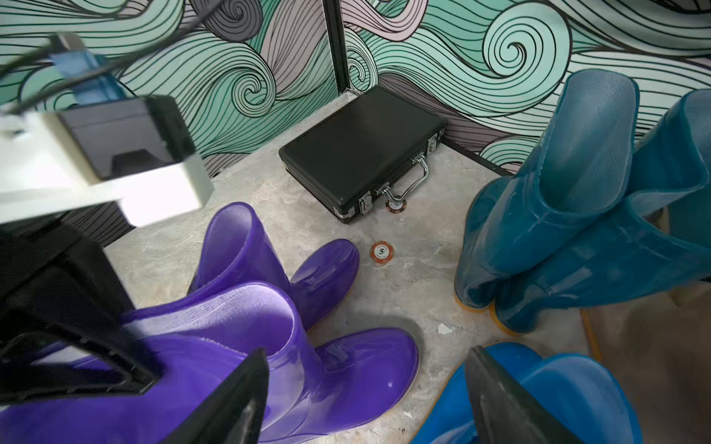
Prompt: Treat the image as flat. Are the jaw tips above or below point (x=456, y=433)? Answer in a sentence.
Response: The jaw tips appear above point (x=456, y=433) in the image.

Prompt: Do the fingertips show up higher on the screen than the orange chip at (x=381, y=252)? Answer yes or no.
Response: No.

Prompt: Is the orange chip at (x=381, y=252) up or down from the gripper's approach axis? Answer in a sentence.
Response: To aim directly at the orange chip at (x=381, y=252), the end effector must shift, in its own frame, down.

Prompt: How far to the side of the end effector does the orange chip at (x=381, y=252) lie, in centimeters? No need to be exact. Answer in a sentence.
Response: The off-center distance of the orange chip at (x=381, y=252) from the gripper centerline is 3 cm right.

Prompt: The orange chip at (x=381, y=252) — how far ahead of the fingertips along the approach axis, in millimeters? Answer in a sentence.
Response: Projected onto the approach axis, the distance from the fingertips to the orange chip at (x=381, y=252) comes to 302 mm.

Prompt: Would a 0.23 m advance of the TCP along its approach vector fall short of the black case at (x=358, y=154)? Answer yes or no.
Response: yes

